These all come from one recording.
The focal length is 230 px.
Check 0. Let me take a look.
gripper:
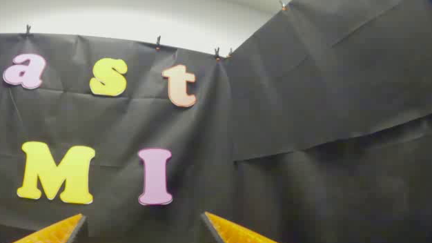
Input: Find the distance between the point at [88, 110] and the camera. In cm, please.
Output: The depth is 94.4 centimeters.
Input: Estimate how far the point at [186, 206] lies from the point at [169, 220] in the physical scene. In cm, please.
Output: Approximately 11.7 centimeters.
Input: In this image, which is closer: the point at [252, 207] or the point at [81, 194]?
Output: The point at [81, 194].
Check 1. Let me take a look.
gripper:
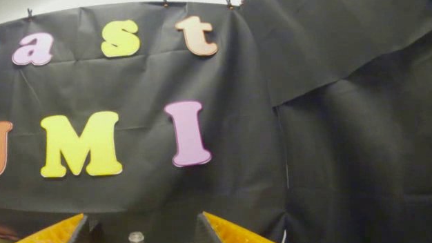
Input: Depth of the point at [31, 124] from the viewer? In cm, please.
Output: The camera is 71.8 centimeters from the point at [31, 124].
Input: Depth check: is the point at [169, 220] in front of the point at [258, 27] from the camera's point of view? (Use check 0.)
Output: yes
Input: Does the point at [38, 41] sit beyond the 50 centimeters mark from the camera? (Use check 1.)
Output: yes
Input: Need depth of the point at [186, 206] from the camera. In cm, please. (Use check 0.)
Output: Depth: 100.7 centimeters.
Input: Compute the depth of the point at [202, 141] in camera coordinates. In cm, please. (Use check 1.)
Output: About 92.7 centimeters.
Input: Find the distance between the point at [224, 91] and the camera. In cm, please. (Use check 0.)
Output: I'd estimate 133.4 centimeters.
